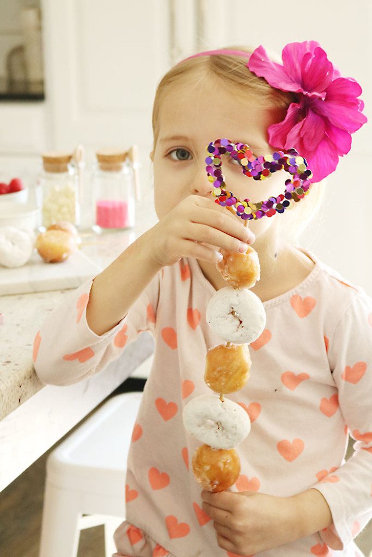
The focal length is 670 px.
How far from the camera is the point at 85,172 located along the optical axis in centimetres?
236

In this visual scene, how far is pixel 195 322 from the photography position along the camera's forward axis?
37.6 inches

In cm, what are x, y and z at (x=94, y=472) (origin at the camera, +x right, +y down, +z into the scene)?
(-16, 34, 117)

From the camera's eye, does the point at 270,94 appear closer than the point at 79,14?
Yes

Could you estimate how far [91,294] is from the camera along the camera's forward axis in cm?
83

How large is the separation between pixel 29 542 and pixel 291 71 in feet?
5.31

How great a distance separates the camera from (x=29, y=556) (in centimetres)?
188

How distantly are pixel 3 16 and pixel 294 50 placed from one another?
2443 mm

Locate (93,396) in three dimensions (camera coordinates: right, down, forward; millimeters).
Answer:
(-141, 179, 1021)

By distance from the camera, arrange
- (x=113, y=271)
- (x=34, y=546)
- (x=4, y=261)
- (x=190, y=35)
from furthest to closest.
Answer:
(x=190, y=35) → (x=34, y=546) → (x=4, y=261) → (x=113, y=271)

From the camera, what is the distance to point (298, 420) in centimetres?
92

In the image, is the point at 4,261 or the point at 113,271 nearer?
the point at 113,271

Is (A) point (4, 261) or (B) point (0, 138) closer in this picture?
(A) point (4, 261)

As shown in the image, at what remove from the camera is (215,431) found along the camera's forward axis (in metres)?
0.73

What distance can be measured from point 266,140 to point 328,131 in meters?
0.07

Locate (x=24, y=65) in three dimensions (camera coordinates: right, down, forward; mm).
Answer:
(-694, -915, 2889)

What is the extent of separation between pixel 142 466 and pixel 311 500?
0.25m

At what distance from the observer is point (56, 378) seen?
845mm

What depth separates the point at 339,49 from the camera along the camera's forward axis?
7.93 ft

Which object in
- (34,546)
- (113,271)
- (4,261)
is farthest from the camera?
(34,546)

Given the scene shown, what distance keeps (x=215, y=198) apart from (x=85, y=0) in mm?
2253

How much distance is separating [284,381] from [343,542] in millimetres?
218

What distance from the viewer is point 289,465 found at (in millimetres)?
918
